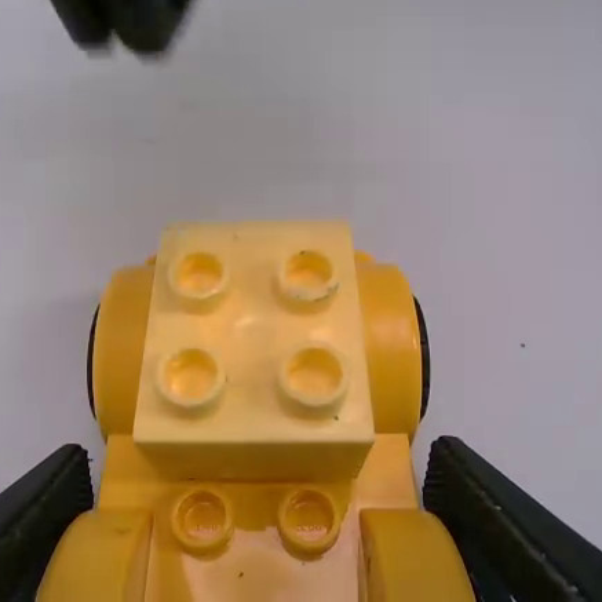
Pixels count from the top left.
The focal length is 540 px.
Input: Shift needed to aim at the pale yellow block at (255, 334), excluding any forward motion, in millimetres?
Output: 1 millimetre left, then 29 millimetres up
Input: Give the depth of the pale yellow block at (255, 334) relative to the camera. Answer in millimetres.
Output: About 81 millimetres
